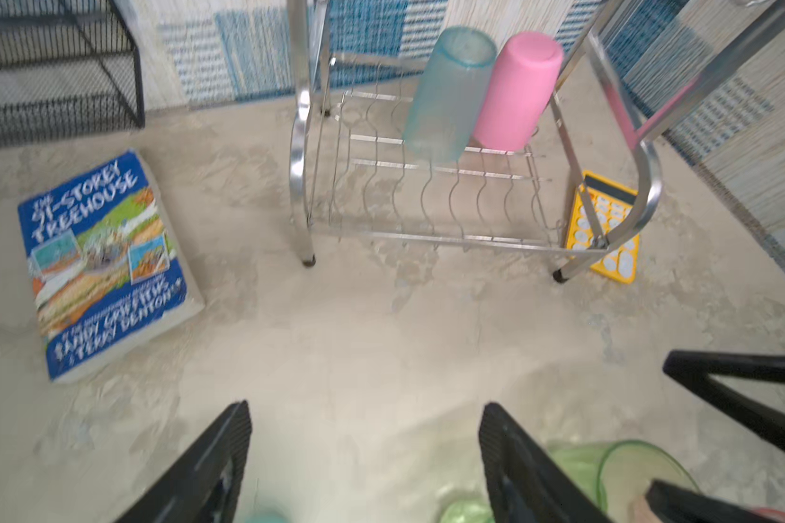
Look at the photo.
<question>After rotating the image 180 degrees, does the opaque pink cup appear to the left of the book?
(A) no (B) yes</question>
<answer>B</answer>
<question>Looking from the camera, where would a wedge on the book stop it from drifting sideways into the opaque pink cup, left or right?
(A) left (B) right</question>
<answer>B</answer>
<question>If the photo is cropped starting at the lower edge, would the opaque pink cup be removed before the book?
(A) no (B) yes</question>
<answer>A</answer>
